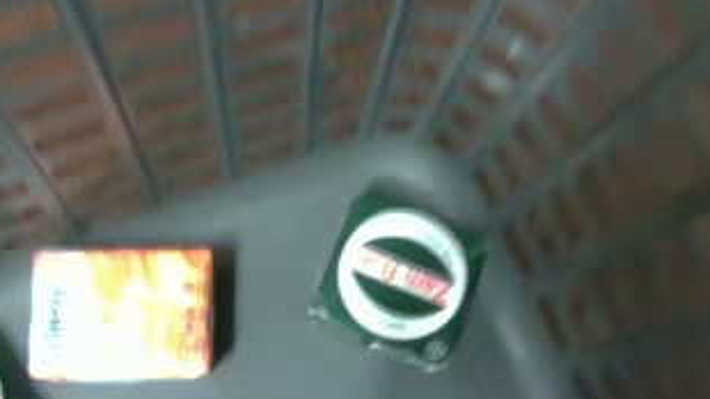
Distance from camera to the spot at pixel (168, 72) minus distance to the spot at pixel (683, 28): what is it? I need it in m. Number only.
0.033
Distance from camera to the spot at pixel (578, 262) minus distance to the spot at pixel (699, 131): what is it? I need it in m. Number only.
0.082
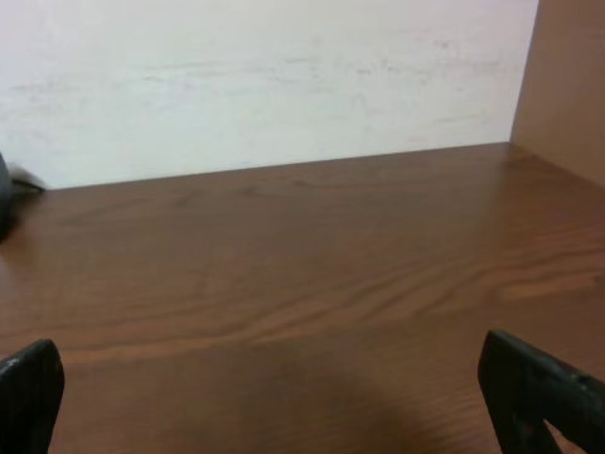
Distance from camera to the spot at pixel (421, 136) minus distance to the spot at pixel (190, 275): what is it? I need it in m. Number only.
0.279
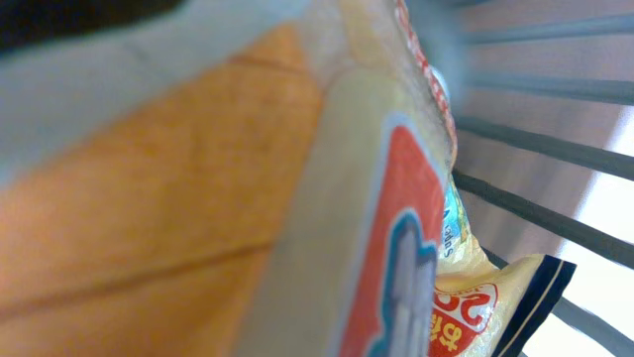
Distance from camera to the spot at pixel (468, 25) minus distance to the spot at pixel (567, 138): what is it? I need it in m. Number only.
0.033
